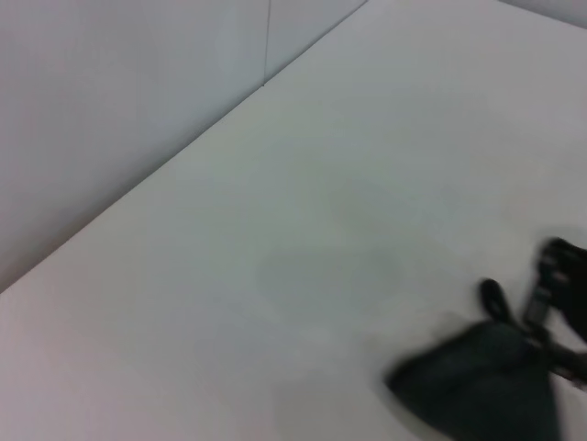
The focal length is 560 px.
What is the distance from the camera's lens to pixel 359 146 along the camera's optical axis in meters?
0.52

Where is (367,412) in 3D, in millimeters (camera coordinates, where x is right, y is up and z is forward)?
(49, -116, 344)

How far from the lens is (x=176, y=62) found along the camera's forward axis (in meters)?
0.45

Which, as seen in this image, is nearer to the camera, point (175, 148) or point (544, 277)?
point (544, 277)

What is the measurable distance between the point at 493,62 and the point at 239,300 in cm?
45.0

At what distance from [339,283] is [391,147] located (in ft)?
0.57

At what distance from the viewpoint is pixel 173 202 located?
1.470ft

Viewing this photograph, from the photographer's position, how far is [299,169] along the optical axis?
1.617ft

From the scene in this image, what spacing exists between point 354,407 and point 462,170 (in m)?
0.26

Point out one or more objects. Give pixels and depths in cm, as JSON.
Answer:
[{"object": "rag", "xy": [482, 380], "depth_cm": 35.4}]

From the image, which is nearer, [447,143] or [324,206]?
[324,206]

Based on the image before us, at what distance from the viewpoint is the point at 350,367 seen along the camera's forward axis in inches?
14.33

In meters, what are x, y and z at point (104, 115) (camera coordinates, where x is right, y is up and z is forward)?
(-0.131, 0.077, 0.402)

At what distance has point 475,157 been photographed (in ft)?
1.73

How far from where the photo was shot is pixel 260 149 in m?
0.51

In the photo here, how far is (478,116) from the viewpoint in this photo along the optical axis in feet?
1.89

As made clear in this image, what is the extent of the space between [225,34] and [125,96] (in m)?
0.12

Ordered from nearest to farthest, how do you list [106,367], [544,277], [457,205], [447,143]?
[106,367] → [544,277] → [457,205] → [447,143]
